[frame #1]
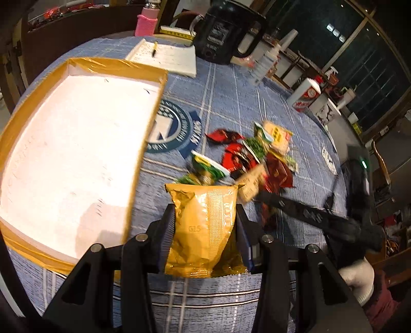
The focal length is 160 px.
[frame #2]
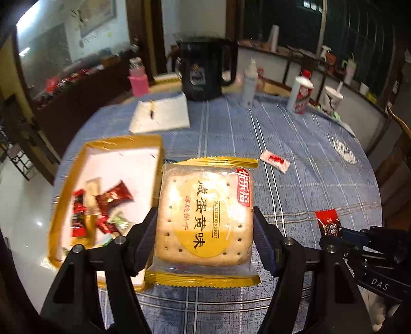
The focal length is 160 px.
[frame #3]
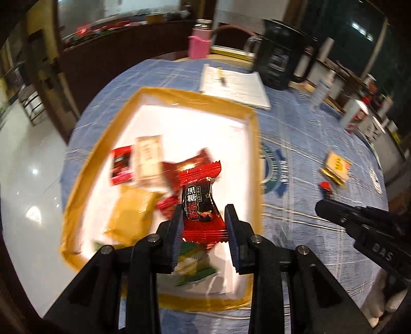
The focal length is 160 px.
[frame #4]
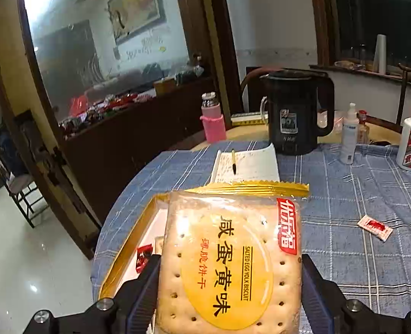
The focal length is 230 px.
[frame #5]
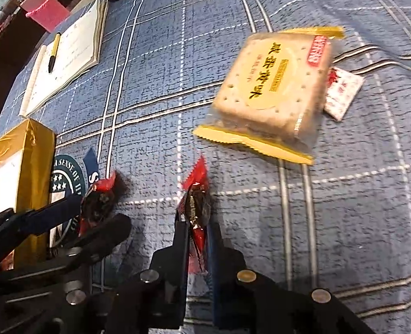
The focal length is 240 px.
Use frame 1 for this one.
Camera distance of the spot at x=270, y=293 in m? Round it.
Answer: Around 0.04 m.
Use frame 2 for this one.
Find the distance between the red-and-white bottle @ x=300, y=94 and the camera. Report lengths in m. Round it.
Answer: Around 0.44 m.
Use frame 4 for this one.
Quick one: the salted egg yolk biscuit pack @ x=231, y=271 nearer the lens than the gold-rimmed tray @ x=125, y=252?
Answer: Yes.
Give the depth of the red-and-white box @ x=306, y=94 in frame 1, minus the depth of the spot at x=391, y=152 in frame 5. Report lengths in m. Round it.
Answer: 0.32 m.
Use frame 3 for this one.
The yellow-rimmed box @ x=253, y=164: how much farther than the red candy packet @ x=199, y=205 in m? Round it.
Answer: Around 0.13 m.
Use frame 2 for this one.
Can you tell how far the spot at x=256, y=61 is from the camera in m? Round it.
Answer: Around 1.22 m.
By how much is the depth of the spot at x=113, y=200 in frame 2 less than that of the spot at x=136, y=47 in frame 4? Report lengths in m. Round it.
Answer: 1.24 m.
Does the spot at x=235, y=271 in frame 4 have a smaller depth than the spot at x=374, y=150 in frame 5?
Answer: Yes.
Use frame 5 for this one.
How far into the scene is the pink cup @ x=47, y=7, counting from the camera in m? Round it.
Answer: Around 0.41 m.
